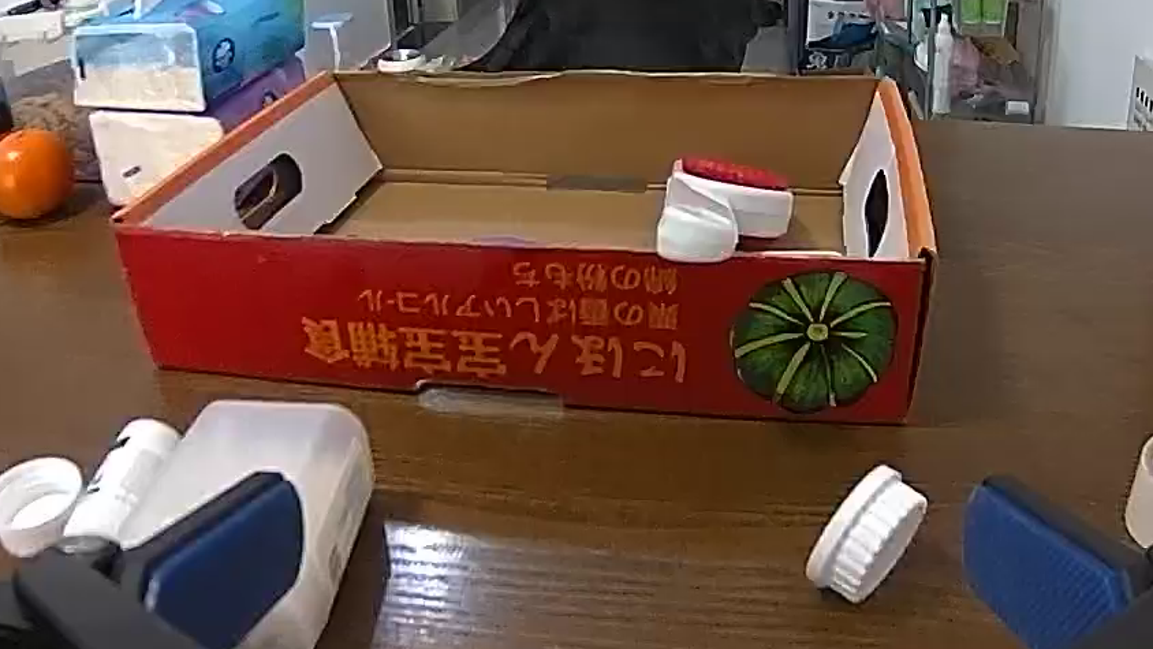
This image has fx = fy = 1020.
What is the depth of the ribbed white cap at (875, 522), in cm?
29.0
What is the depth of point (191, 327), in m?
0.40
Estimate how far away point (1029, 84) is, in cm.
204.9
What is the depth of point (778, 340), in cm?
35.9
